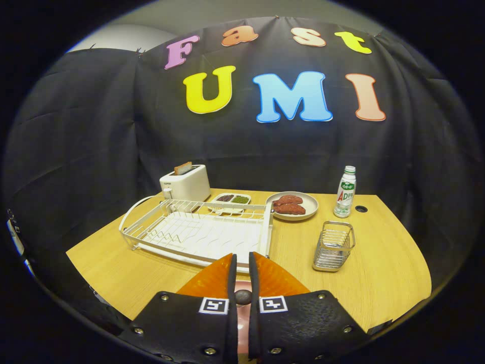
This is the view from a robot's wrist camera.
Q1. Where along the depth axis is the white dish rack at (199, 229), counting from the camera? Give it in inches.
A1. 19.0 inches.

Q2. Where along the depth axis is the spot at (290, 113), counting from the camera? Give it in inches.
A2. 26.1 inches.

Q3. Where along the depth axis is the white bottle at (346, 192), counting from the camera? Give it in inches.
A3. 17.9 inches.

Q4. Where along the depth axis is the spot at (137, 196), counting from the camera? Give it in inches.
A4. 38.2 inches.

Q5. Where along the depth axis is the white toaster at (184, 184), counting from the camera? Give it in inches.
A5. 22.9 inches.

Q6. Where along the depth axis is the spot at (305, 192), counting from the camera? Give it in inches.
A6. 29.6 inches.

